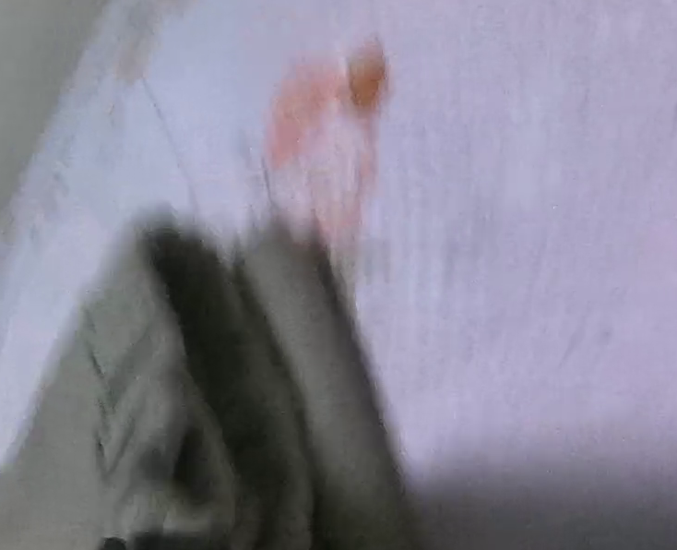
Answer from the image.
the spot at (x=30, y=257) vs the spot at (x=72, y=38) nearer camera = The spot at (x=30, y=257)
the spot at (x=57, y=297) depth estimate = 21.5 inches
depth at the spot at (x=585, y=423) = 5.1 inches
the spot at (x=520, y=338) z-depth = 5.9 inches
Distance (the spot at (x=30, y=257), the spot at (x=576, y=35)) = 27.8 inches
